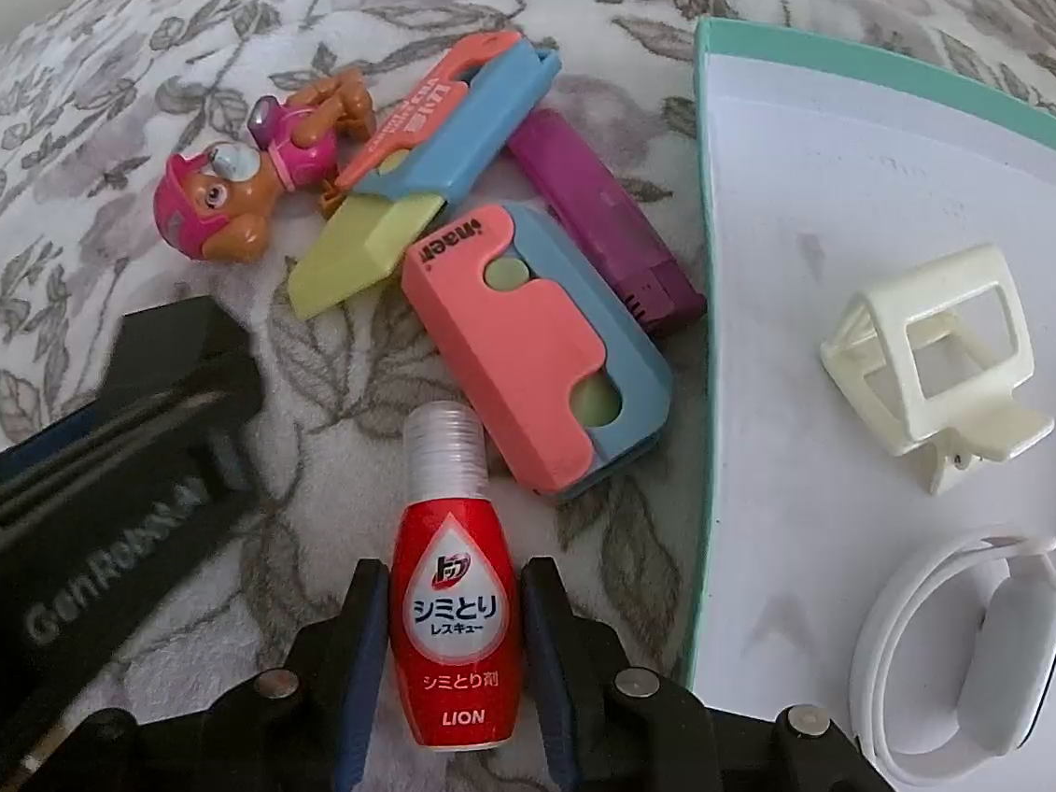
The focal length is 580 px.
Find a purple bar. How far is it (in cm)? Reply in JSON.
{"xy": [608, 225], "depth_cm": 14.0}
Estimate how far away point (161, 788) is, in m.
0.062
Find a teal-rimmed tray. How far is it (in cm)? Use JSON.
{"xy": [772, 420], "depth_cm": 12.0}
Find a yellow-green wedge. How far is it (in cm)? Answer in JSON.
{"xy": [360, 244], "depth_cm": 14.4}
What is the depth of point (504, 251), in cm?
13.3
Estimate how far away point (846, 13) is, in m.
0.148
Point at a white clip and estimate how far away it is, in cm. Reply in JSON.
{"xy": [935, 365], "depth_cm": 11.1}
